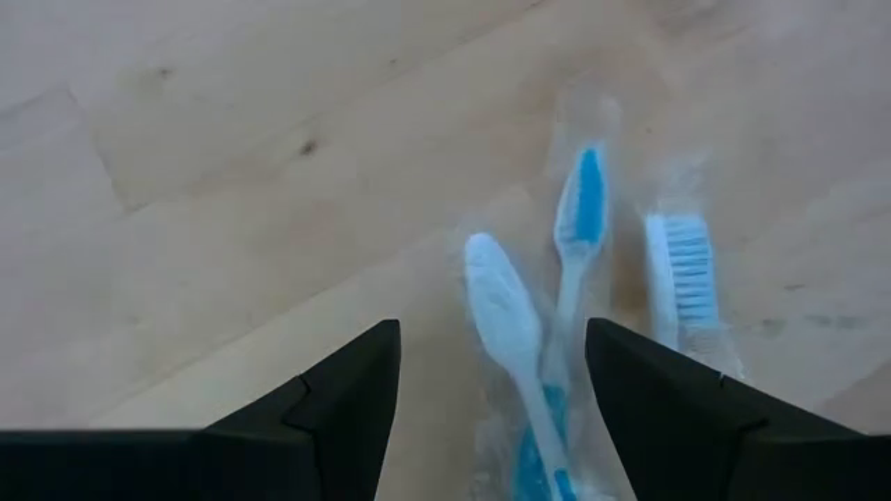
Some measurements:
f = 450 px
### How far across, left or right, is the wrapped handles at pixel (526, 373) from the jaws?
1 cm to the right

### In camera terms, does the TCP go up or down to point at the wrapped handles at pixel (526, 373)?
Down

